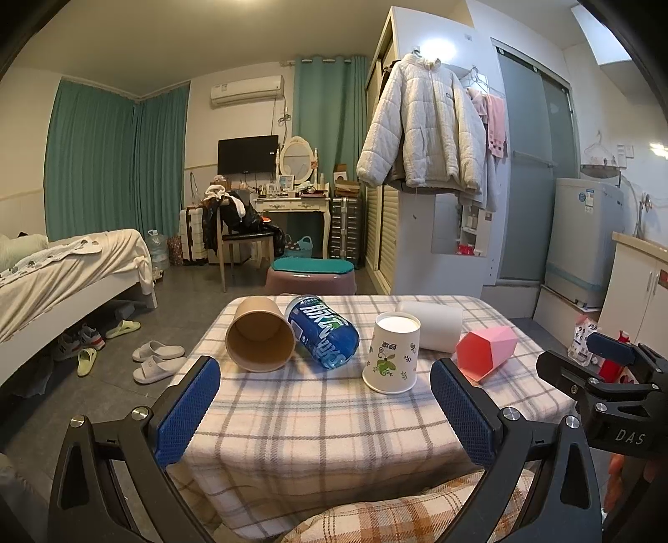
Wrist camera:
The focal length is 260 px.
From the camera, how far is the brown paper cup @ (260, 334), in meters? Reply in plain English. Somewhere near 0.379m.
Farther one, the pink faceted cup @ (487, 348) or the stool @ (311, 276)? Reply in plain English. Farther: the stool
distance camera the blue drink can @ (322, 331)
Measure in meters. Reply in plain English. It's 0.304m away.
Give me the range from the camera to the plain white cup @ (434, 326). Measure in meters. Reply in plain English. Close to 0.333m.
How far is point (363, 92) from where the picture was taken, in meters? Reply in plain English. About 2.252m from the camera.
Does point (174, 177) appear closer to the camera than the plaid-covered table @ (326, 426) in this picture? Return a boolean. false
Point (374, 451) or point (266, 186): which one is nearer the camera? Reply in plain English. Point (374, 451) is closer to the camera.
